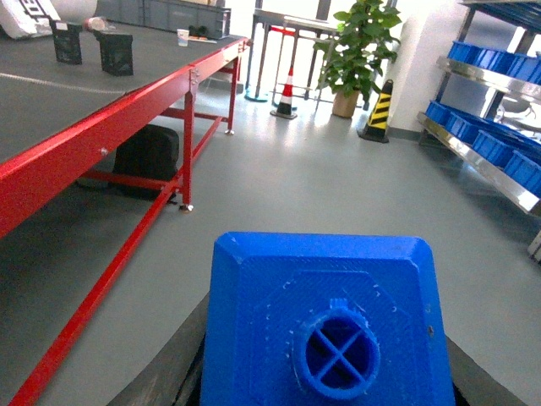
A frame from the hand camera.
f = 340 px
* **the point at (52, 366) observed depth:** 95.7 centimetres.
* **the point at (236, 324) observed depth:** 6.1 centimetres.
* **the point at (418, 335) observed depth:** 6.3 centimetres.
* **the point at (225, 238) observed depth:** 6.9 centimetres.
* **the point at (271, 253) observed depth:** 6.4 centimetres.
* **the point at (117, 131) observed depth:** 93.0 centimetres.
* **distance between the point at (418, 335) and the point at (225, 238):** 4.1 centimetres.
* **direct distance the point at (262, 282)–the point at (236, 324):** 0.9 centimetres.
